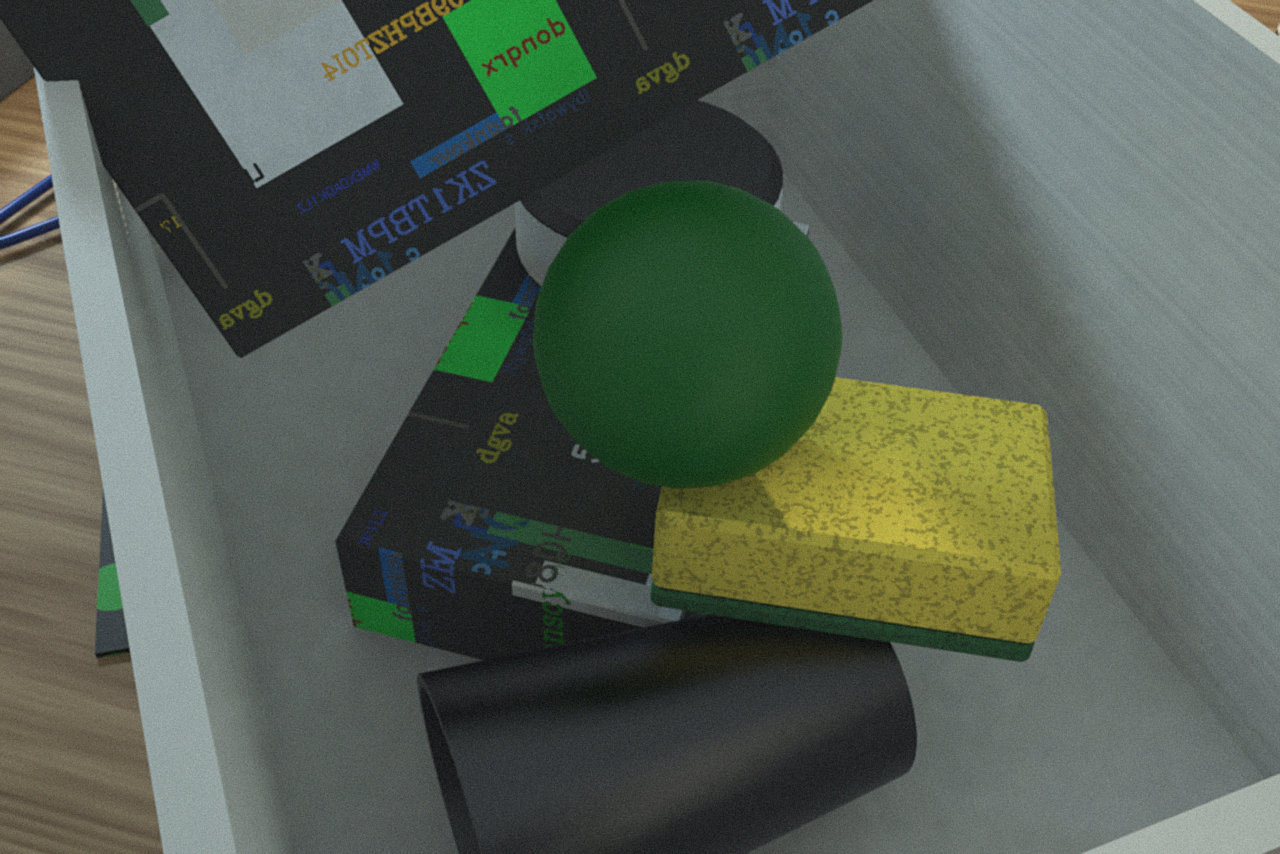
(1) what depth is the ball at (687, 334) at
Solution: 259 mm
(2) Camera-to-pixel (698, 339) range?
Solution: 259 mm
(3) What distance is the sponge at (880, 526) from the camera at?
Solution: 299 mm
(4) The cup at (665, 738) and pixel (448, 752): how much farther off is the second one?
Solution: 45 mm
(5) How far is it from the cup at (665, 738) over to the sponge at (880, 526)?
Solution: 67 mm
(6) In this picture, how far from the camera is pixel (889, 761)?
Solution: 315 mm
